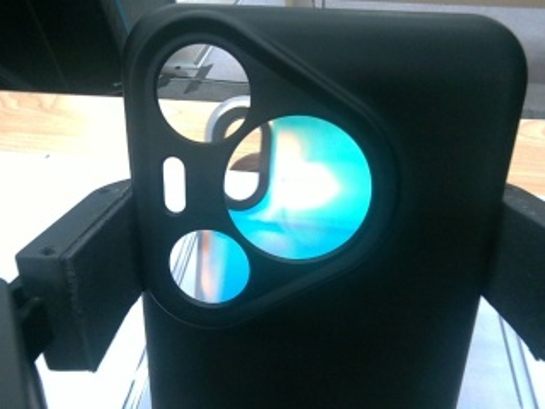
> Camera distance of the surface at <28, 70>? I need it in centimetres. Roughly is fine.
123 cm or so.
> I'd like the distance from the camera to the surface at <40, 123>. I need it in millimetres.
About 328 mm.
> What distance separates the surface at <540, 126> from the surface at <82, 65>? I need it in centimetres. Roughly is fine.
139 cm
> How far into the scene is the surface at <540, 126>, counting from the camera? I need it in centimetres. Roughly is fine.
28 cm or so.
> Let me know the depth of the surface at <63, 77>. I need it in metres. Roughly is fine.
It's roughly 1.25 m from the lens.
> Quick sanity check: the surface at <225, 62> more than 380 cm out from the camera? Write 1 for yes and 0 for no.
0
